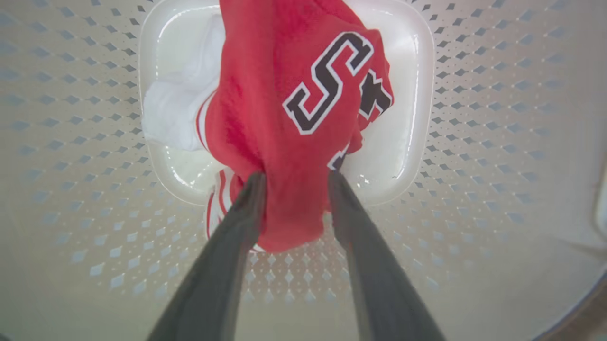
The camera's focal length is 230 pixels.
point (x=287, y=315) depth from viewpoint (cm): 13.2
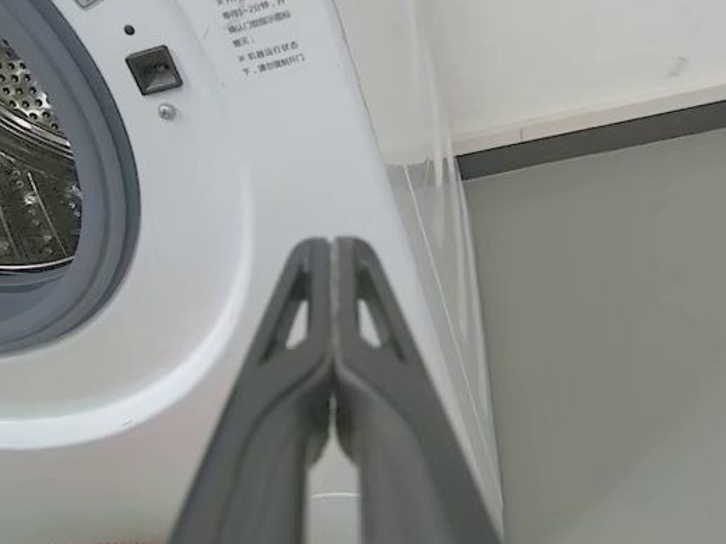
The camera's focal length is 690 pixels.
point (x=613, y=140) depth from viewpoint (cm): 98.5
